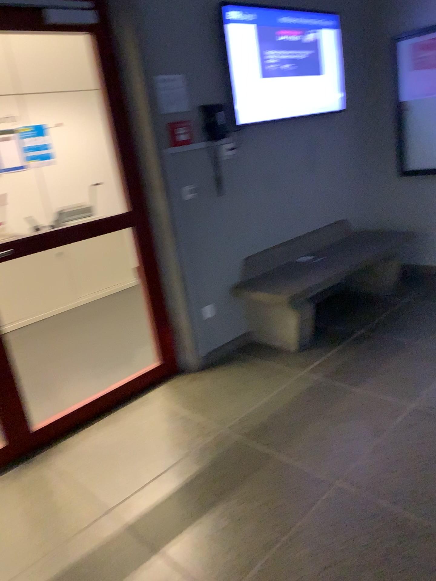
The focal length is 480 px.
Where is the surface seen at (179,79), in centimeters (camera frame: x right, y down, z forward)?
(-22, -121, 285)

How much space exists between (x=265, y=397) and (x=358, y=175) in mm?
2482

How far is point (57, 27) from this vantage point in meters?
2.40

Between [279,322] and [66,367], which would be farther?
[66,367]

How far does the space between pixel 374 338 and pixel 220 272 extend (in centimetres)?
113

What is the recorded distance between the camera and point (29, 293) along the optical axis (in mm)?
4582

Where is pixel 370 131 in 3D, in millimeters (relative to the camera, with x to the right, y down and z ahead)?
(1334, -1328, 4195)

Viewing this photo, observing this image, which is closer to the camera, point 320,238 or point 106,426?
point 106,426

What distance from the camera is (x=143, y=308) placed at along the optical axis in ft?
9.91

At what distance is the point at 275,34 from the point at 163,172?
128 centimetres

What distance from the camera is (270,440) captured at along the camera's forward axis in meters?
2.34

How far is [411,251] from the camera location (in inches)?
160

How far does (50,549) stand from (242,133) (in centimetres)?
265

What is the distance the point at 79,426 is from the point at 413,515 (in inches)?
68.8

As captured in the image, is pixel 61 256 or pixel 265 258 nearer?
pixel 265 258

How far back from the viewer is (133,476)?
87.5 inches

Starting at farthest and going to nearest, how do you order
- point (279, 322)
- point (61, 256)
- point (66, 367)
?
1. point (61, 256)
2. point (66, 367)
3. point (279, 322)

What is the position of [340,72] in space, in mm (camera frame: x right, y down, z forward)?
(973, -1666, 3793)

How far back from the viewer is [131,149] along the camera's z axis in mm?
2818

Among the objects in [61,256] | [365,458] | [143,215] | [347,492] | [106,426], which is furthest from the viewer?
[61,256]

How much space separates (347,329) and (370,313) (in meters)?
0.32

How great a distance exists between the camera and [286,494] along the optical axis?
1975 millimetres

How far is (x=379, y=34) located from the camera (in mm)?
4012
